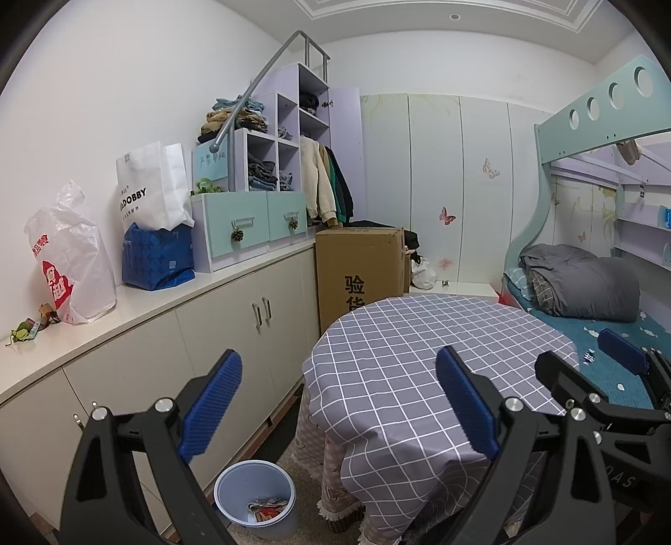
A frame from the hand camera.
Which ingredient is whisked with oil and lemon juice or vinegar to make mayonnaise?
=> Egg yolk
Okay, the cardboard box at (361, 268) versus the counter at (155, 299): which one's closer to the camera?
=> counter
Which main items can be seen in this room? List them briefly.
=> Cabinets, bags, folded clothes, cardboard box, covered table, bin, bed
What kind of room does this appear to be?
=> A bedroom
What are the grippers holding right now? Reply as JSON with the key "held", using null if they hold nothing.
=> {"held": null}
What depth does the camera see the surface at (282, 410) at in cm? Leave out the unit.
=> 118
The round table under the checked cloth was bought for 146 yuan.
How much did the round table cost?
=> The round table cost 146 yuan.
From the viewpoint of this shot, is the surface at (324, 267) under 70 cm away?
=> No.
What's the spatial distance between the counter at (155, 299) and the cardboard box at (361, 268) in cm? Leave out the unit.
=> 98
